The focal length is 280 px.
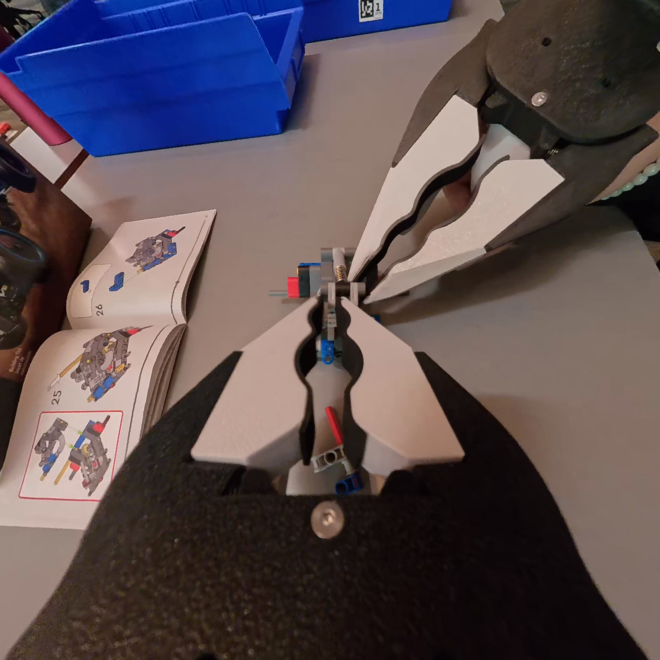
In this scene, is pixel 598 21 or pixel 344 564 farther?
pixel 598 21

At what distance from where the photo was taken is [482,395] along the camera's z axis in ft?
0.54

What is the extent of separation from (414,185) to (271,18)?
432 millimetres

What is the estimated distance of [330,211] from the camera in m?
0.26

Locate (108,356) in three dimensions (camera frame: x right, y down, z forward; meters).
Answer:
(-0.157, 0.019, 0.197)

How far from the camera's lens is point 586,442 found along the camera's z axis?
147 millimetres

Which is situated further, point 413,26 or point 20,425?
point 413,26

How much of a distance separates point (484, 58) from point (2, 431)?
0.35 meters

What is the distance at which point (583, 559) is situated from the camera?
5.00 inches

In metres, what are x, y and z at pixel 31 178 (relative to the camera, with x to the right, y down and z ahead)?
(-0.259, -0.131, 0.240)

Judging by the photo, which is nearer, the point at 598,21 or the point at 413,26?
the point at 598,21

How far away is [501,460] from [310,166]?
313 millimetres

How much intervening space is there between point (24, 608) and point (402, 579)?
9.24 inches

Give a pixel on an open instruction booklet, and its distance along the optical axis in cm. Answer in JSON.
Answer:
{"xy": [125, 321], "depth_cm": 22.5}

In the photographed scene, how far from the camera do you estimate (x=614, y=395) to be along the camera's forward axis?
0.510 ft

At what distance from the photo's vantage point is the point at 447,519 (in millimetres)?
50

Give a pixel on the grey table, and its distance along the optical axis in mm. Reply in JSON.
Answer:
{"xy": [500, 393], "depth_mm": 165}

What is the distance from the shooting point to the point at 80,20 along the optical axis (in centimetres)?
35.8

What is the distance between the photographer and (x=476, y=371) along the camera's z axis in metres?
0.17
